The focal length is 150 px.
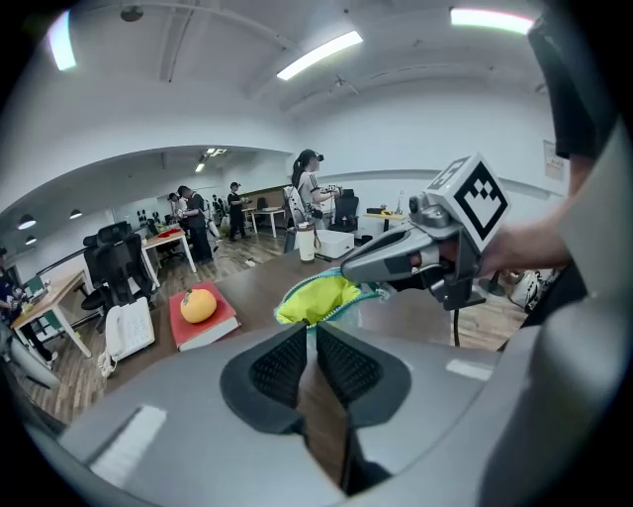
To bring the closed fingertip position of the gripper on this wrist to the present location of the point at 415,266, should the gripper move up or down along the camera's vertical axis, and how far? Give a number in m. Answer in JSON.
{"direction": "up", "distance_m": 0.037}

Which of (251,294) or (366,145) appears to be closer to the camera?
(251,294)

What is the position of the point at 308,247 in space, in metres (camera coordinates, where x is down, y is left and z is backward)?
(-0.018, 0.017, -0.713)

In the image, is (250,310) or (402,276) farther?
(250,310)

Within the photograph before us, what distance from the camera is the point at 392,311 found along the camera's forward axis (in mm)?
377

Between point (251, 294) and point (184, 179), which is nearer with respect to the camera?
point (251, 294)

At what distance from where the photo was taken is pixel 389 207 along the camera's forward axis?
2.596 m

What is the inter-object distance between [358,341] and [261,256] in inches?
120.10

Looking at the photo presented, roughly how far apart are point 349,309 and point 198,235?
3.358m

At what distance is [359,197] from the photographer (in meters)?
2.920

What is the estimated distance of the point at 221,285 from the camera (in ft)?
1.892

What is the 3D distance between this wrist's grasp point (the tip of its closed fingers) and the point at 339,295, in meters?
0.077

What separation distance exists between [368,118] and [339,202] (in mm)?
1787

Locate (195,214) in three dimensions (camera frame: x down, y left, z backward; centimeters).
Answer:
(-69.1, 220.2, -236.6)

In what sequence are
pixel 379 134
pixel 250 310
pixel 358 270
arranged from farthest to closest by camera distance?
pixel 379 134
pixel 250 310
pixel 358 270

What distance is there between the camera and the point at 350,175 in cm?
287.3

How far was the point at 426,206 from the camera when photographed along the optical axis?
14.5 centimetres

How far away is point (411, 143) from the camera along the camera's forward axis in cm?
189.8

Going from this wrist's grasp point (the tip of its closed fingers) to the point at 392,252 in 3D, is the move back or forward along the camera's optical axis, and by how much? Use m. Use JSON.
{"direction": "forward", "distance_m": 0.029}

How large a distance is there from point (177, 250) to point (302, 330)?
462.1cm

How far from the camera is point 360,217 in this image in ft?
9.817

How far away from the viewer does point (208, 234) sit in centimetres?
300.2

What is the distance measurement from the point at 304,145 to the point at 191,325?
4025 mm

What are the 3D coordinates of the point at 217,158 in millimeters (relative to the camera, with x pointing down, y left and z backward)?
(-3712, 3807, -4855)

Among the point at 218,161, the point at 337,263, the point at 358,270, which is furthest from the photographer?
the point at 218,161

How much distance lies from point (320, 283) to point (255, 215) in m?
5.518

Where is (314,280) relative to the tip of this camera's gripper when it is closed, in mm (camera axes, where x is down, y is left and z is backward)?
(-16, 5, -72)
